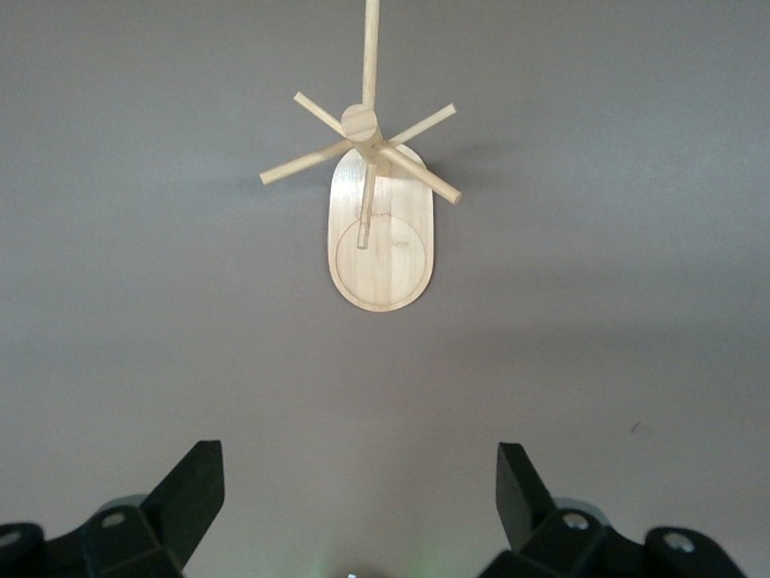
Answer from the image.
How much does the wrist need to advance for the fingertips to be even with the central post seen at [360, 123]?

0.165 meters

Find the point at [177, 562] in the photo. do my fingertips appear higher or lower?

higher

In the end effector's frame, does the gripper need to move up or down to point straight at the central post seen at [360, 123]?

up

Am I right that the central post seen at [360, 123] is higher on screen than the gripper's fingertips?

yes

